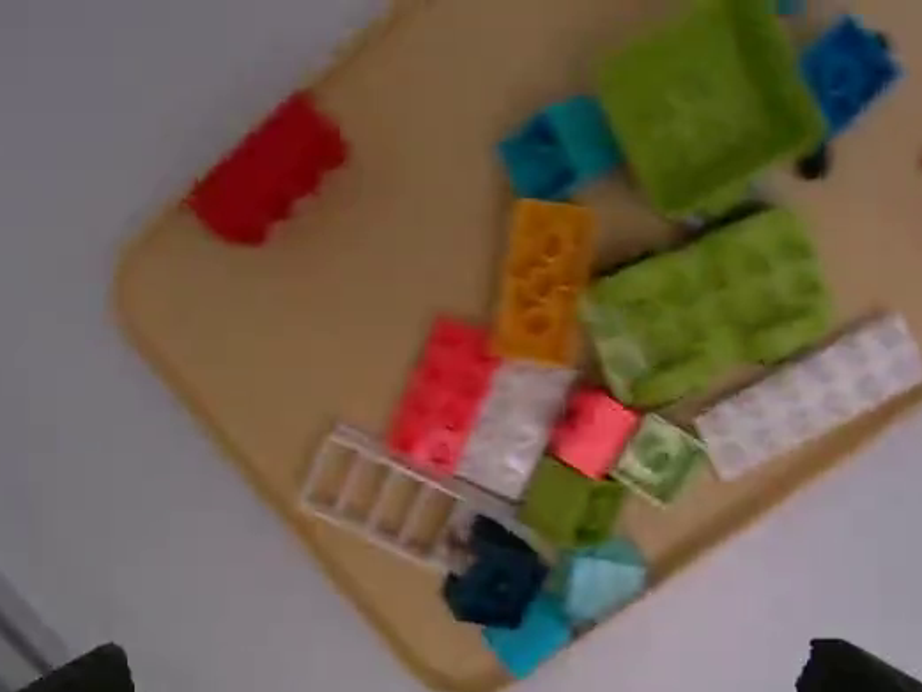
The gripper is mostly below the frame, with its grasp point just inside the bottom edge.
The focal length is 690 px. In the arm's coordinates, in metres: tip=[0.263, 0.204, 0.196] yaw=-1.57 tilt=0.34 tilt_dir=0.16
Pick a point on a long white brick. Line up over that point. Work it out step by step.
Long white brick: pixel (811, 395)
Going straight down, the gripper lands at: (497, 452)
Error right in the image ≈ 0.136 m
Error up in the image ≈ 0.024 m
Image right, in the arm's axes = (cos(yaw), sin(yaw)) = (cos(-1.57), sin(-1.57)) = (0.001, -1.000)
Image up, in the arm's axes = (-sin(yaw), cos(yaw)) = (1.000, 0.001)
Move = error right × image right + error up × image up = 0.136 × (0.001, -1.000) + 0.024 × (1.000, 0.001) = (0.024, -0.136) m
New position = tip + move = (0.263, 0.204) + (0.024, -0.136) = (0.287, 0.068) m
Distance to move = √(0.024² + (-0.136)²) = 0.138 m
Already lined up (within 0.02 m)? 0.138 ≥ 0.02, so no
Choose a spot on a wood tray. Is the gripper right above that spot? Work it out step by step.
Wood tray: pixel (241, 285)
Going straight down, the gripper lands at: (497, 452)
Error right in the image ≈ -0.115 m
Error up in the image ≈ 0.074 m
Image right, in the arm's axes = (cos(yaw), sin(yaw)) = (cos(-1.57), sin(-1.57)) = (0.001, -1.000)
Image up, in the arm's axes = (-sin(yaw), cos(yaw)) = (1.000, 0.001)
Move = error right × image right + error up × image up = -0.115 × (0.001, -1.000) + 0.074 × (1.000, 0.001) = (0.074, 0.115) m
New position = tip + move = (0.263, 0.204) + (0.074, 0.115) = (0.337, 0.319) m
Distance to move = √(0.074² + 0.115²) = 0.137 m
Lined up (within 0.02 m)? 0.137 ≥ 0.02, so no
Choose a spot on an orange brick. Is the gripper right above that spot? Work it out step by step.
Orange brick: pixel (542, 280)
Going straight down, the gripper lands at: (497, 452)
Error right in the image ≈ 0.019 m
Error up in the image ≈ 0.073 m
Image right, in the arm's axes = (cos(yaw), sin(yaw)) = (cos(-1.57), sin(-1.57)) = (0.001, -1.000)
Image up, in the arm's axes = (-sin(yaw), cos(yaw)) = (1.000, 0.001)
Move = error right × image right + error up × image up = 0.019 × (0.001, -1.000) + 0.073 × (1.000, 0.001) = (0.073, -0.019) m
New position = tip + move = (0.263, 0.204) + (0.073, -0.019) = (0.336, 0.185) m
Distance to move = √(0.073² + (-0.019)²) = 0.075 m
Lined up (within 0.02 m)? 0.075 ≥ 0.02, so no
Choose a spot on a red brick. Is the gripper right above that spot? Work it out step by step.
Red brick: pixel (268, 167)
Going straight down, the gripper lands at: (497, 452)
Error right in the image ≈ -0.089 m
Error up in the image ≈ 0.117 m
Image right, in the arm's axes = (cos(yaw), sin(yaw)) = (cos(-1.57), sin(-1.57)) = (0.001, -1.000)
Image up, in the arm's axes = (-sin(yaw), cos(yaw)) = (1.000, 0.001)
Move = error right × image right + error up × image up = -0.089 × (0.001, -1.000) + 0.117 × (1.000, 0.001) = (0.117, 0.089) m
New position = tip + move = (0.263, 0.204) + (0.117, 0.089) = (0.380, 0.293) m
Distance to move = √(0.117² + 0.089²) = 0.147 m
Lined up (within 0.02 m)? 0.147 ≥ 0.02, so no
